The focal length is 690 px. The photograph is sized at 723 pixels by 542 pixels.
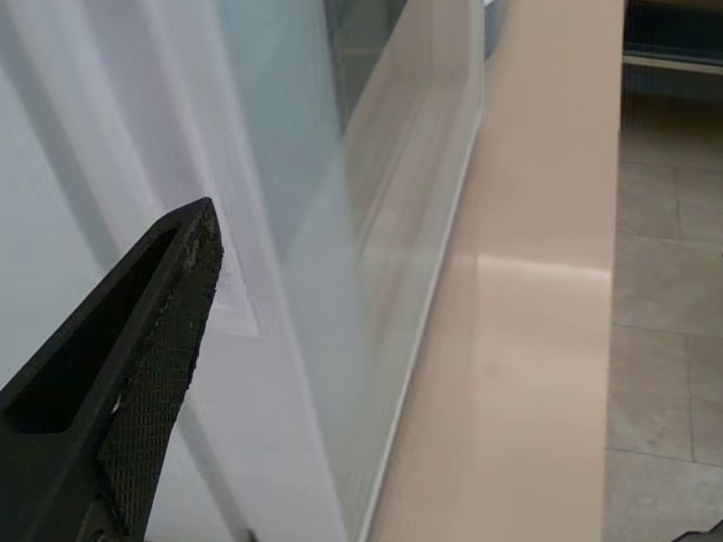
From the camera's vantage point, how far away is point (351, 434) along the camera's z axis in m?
0.26

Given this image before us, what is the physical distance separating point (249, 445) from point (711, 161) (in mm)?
2287

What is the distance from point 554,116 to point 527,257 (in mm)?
185

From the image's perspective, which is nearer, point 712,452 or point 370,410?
point 370,410

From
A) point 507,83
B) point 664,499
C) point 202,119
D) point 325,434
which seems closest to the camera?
point 202,119

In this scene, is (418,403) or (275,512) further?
(418,403)

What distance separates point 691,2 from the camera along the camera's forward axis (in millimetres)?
2403

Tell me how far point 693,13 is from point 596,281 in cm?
235.9

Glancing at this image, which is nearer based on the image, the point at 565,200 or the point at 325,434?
the point at 325,434

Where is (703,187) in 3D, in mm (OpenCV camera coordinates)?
(1065, -260, 2062)

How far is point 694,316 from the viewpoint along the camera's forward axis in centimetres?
168.0

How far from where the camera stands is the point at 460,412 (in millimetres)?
370

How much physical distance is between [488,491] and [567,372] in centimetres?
8.8

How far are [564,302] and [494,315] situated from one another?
0.05m

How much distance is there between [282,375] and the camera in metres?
0.20

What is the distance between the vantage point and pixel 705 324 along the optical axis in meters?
1.66

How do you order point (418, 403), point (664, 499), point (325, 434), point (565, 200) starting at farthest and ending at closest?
point (664, 499)
point (565, 200)
point (418, 403)
point (325, 434)

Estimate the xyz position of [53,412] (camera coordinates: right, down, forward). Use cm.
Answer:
(-3.7, 1.7, 8.8)

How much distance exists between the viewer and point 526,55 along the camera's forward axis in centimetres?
66.0

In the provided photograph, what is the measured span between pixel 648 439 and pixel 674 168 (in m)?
1.05

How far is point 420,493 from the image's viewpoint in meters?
0.34

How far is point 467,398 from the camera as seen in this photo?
1.236ft

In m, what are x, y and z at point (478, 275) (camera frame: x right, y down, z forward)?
(0.076, 0.002, 0.445)
